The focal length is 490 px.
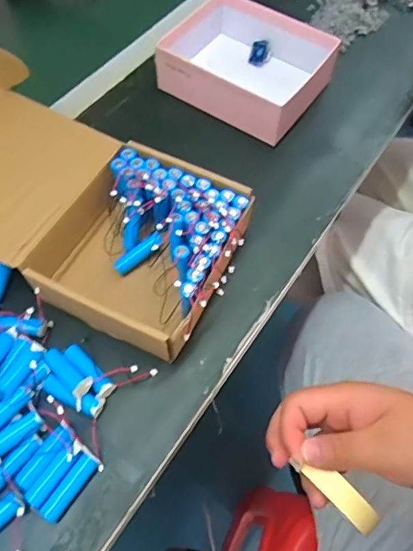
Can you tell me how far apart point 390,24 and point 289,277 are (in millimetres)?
422

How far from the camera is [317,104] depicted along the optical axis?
559 millimetres

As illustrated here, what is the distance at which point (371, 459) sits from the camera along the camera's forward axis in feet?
1.062

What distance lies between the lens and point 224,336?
436 millimetres

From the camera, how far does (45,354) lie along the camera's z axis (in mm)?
409

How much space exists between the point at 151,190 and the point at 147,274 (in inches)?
3.06

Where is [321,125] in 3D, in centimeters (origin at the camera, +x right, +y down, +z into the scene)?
(12.9, -16.9, 54.5)

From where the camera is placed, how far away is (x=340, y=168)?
1.713 feet

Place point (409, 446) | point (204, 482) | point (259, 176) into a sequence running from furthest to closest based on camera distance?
point (204, 482) → point (259, 176) → point (409, 446)

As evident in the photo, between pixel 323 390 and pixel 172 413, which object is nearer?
pixel 323 390

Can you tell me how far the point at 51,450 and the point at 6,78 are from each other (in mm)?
351

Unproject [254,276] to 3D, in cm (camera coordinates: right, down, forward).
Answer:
(4.6, 0.1, 46.8)

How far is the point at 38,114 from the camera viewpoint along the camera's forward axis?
18.90 inches

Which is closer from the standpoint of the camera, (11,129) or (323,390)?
(323,390)

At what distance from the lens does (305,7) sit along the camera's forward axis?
0.666 m

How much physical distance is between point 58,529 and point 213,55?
0.532 meters

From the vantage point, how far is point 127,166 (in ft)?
1.499

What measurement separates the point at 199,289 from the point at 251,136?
9.14 inches

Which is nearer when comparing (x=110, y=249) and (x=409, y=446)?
(x=409, y=446)

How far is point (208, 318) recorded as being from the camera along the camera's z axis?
1.455 feet

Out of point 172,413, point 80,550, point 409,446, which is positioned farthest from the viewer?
point 172,413

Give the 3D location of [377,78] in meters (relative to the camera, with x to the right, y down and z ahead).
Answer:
(0.212, -0.244, 0.596)

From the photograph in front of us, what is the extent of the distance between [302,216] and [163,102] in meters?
0.224
